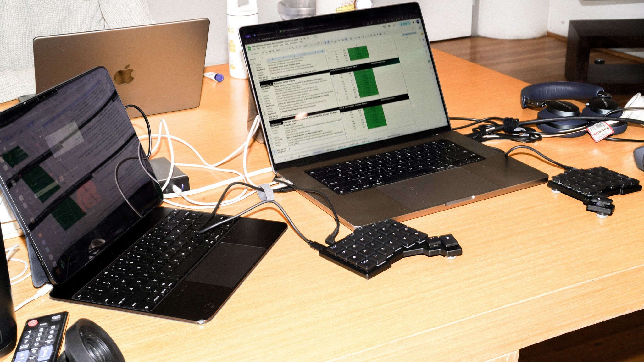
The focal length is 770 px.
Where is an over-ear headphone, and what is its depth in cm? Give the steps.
Pixel: (570, 109)
Edges: (521, 97), (620, 112)
Size in pixels = sqrt((620 - 521)^2 + (112 - 97)^2) = 100 px
Real size: about 18.3 cm
Depth = focal length * real size / size in pixels = 770 * 18.3 / 100 = 140.9 cm
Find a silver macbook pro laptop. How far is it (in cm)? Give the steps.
Pixel: (132, 62)
Edges: (33, 57), (202, 66)
Size in pixels = sqrt((202 - 33)^2 + (66 - 57)^2) = 169 px
Real size: about 29.5 cm
Depth = focal length * real size / size in pixels = 770 * 29.5 / 169 = 134.4 cm
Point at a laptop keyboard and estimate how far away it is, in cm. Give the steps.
Pixel: (393, 167)
Edges: (309, 174), (483, 158)
Size in pixels = sqrt((483 - 309)^2 + (174 - 158)^2) = 175 px
Real size: about 26.8 cm
Depth = focal length * real size / size in pixels = 770 * 26.8 / 175 = 117.9 cm
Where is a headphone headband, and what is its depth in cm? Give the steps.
Pixel: (558, 93)
Edges: (521, 96), (602, 88)
Size in pixels = sqrt((602 - 521)^2 + (96 - 88)^2) = 81 px
Real size: about 15.3 cm
Depth = focal length * real size / size in pixels = 770 * 15.3 / 81 = 145.4 cm
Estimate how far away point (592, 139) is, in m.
1.289
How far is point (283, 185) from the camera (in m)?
1.183
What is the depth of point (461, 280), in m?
0.964
